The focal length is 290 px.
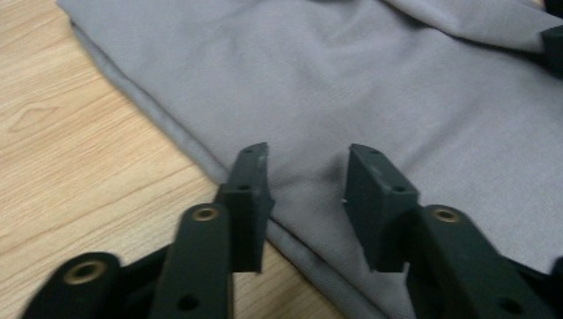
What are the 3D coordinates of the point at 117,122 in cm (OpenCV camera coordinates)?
(-7.7, -1.7, 13.5)

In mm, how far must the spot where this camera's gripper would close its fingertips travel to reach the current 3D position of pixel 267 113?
39

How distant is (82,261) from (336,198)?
0.070 meters

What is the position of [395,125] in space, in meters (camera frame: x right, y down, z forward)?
(0.049, -0.015, 0.123)

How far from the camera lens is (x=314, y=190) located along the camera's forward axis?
9.8 cm

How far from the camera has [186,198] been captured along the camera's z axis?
11.5cm

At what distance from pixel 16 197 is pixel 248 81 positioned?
11.0 cm

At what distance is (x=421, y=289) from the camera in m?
0.063

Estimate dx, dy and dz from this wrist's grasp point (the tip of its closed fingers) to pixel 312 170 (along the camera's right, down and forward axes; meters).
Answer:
(0.001, -0.004, -0.012)

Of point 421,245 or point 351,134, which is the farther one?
point 351,134

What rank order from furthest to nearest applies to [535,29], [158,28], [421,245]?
1. [158,28]
2. [535,29]
3. [421,245]

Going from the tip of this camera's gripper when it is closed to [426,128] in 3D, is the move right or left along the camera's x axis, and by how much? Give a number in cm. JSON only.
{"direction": "right", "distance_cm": 5.4}

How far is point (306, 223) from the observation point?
92mm

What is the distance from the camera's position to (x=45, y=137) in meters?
0.132

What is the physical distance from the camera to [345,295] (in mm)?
83

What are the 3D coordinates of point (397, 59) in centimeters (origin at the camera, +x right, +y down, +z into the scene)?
(6.0, -5.2, 14.8)

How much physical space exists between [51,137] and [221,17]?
10.7 cm

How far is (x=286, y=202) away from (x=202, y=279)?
4.8cm

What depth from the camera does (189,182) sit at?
119mm

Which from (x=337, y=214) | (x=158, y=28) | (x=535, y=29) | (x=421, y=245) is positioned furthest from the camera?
(x=158, y=28)

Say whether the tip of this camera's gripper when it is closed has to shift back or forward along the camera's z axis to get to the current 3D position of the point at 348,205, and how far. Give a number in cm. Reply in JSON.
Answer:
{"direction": "back", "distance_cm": 2.2}

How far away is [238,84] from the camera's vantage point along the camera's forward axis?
14.3cm

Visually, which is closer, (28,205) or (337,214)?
(337,214)

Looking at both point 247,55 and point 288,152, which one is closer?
point 288,152

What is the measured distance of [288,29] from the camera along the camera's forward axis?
0.515ft

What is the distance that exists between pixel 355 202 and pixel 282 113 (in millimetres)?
62

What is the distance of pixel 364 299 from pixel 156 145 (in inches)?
4.06
